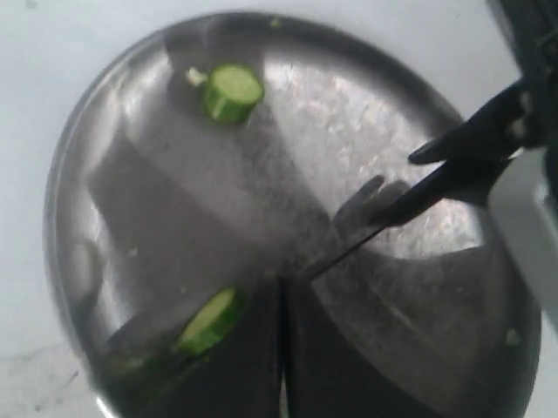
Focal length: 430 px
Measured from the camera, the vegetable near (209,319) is 16.6 centimetres away.
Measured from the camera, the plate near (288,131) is 23.5 centimetres away.
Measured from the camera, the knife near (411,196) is 21.6 centimetres away.
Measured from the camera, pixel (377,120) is 26.9 centimetres away.
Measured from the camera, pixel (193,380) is 6.9 centimetres away.
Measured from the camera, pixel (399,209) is 22.1 centimetres away.
